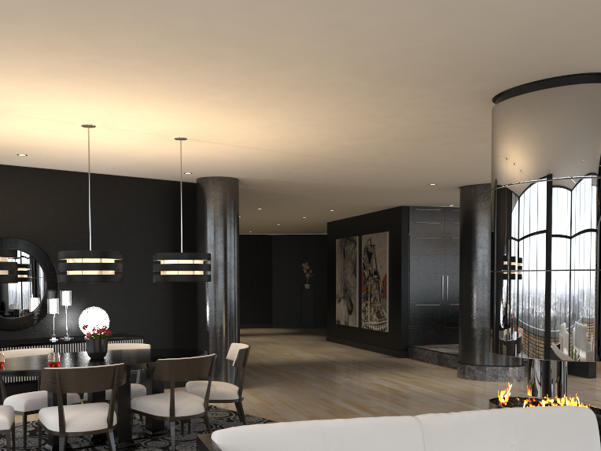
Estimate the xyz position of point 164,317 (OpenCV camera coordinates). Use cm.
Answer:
(-178, 120, 894)

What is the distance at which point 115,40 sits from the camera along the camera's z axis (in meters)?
3.87

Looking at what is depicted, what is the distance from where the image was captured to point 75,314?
8146mm

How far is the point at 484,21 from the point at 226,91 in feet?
6.19

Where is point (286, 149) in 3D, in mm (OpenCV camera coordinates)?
(-142, -754, 7100)

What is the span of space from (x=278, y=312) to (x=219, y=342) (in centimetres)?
1158

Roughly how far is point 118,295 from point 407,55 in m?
5.50

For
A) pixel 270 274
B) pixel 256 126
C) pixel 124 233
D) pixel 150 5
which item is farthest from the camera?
pixel 270 274

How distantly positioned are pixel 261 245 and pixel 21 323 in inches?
502

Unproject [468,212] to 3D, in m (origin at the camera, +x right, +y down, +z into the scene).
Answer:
(2.36, -0.16, 10.01)

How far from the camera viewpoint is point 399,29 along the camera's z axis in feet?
12.5

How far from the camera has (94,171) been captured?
832 centimetres

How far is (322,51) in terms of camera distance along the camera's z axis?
13.6ft

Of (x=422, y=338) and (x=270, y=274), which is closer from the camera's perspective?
(x=422, y=338)

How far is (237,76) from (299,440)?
8.32 ft

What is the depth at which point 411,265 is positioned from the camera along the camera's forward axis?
1261cm

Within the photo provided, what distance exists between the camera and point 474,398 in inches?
324

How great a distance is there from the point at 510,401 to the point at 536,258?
1169 mm

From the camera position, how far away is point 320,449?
295 centimetres

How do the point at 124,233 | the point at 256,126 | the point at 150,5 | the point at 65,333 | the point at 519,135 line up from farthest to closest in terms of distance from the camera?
1. the point at 124,233
2. the point at 65,333
3. the point at 256,126
4. the point at 519,135
5. the point at 150,5

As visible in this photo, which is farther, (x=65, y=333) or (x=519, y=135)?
(x=65, y=333)

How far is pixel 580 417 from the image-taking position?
3397 millimetres

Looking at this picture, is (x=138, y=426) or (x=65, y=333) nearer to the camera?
(x=138, y=426)
